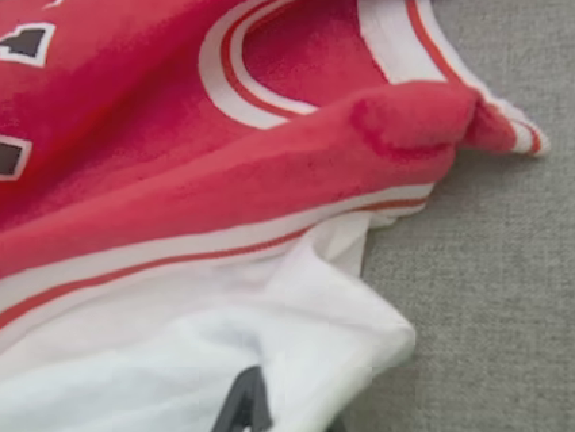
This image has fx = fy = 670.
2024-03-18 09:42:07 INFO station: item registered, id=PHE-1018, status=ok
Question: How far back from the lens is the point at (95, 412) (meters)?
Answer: Approximately 0.118 m.

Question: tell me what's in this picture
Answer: a red garment with striped trim and some white fabric are lying on a grey woven surface, with a dark pointed thing at the bottom edge.

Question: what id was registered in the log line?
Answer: PHE-1018

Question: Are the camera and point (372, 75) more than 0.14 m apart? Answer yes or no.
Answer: Yes.

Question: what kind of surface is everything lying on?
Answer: a grey woven fabric surface

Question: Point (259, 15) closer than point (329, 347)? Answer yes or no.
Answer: No.

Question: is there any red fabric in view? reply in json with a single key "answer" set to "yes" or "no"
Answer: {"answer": "yes"}

